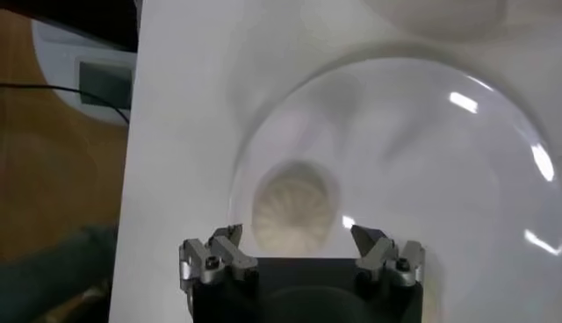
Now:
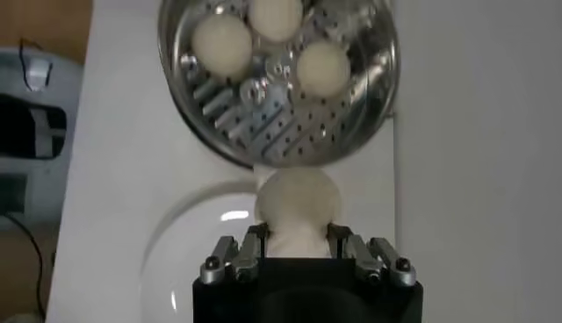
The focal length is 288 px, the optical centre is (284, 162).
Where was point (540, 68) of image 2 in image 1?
out of view
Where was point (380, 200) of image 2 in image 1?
out of view
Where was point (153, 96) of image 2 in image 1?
out of view
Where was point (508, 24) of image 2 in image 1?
out of view
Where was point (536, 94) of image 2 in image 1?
out of view
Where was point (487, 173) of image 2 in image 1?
out of view
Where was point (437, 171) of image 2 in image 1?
out of view
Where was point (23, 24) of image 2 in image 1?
out of view
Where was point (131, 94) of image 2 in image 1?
out of view
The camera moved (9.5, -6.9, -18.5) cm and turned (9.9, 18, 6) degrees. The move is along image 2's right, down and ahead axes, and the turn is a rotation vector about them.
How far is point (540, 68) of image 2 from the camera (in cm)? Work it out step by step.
In image 1: out of view, so can't triangulate
Depth ≈ 33.6 cm
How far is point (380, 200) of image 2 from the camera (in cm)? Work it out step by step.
In image 1: out of view, so can't triangulate
Depth ≈ 56.2 cm
